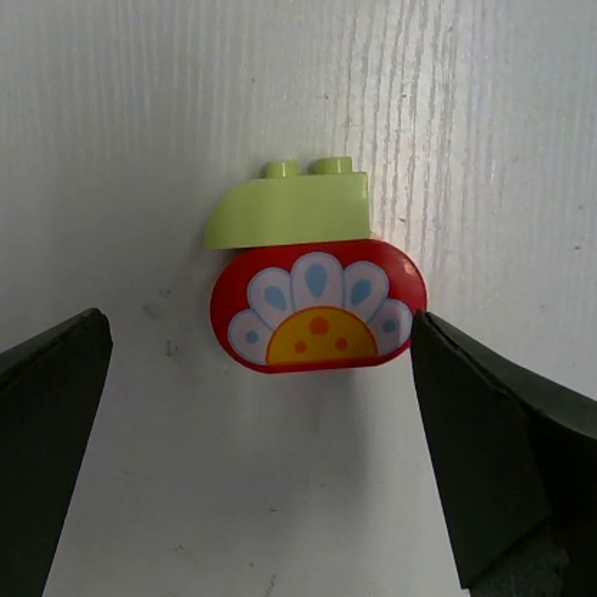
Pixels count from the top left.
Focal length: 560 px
(1) What distance separates the green lego near (287, 206) from the camera?
Solution: 16 centimetres
(2) To pick up the green lego near (287, 206), how wide is it across?
Solution: 4 centimetres
